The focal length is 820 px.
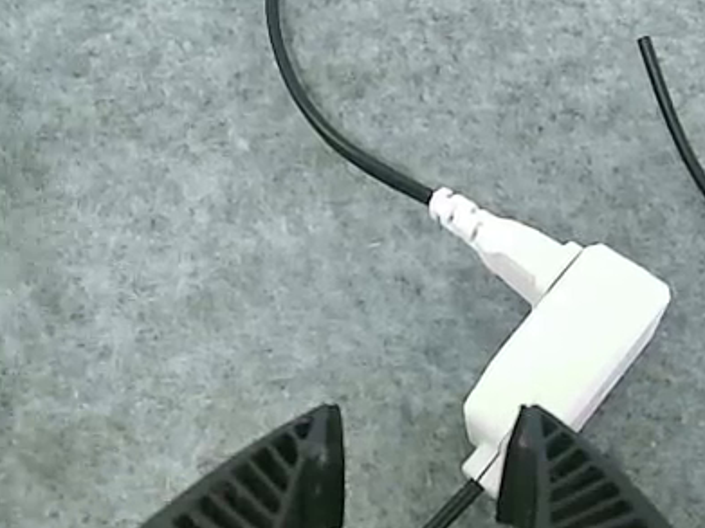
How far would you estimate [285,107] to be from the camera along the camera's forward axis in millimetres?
216

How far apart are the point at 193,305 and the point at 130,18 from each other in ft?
0.279

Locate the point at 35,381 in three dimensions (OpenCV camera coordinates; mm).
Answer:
(-73, 27, 192)

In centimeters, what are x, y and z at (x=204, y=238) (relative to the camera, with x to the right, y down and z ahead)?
(-3.6, -0.6, 20.3)

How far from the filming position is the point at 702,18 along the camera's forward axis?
0.225 metres

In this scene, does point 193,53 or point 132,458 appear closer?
point 132,458

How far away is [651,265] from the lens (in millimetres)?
199

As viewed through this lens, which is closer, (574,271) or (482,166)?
(574,271)

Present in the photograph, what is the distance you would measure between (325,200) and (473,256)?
0.039m

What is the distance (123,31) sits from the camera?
22.6 cm

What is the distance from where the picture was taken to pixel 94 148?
213mm

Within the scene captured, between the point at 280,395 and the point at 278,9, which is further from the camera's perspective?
the point at 278,9

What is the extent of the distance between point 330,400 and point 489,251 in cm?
5.0

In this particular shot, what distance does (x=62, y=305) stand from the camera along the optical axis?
198 millimetres

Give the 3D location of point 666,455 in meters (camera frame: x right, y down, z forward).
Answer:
(0.071, 0.043, 0.182)

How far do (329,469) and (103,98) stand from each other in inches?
5.47

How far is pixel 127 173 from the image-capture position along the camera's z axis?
0.210 meters

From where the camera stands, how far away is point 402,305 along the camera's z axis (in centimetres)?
19.4

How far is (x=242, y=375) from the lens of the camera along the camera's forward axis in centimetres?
19.0

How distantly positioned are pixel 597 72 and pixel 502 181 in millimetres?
42

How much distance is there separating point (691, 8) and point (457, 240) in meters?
0.098
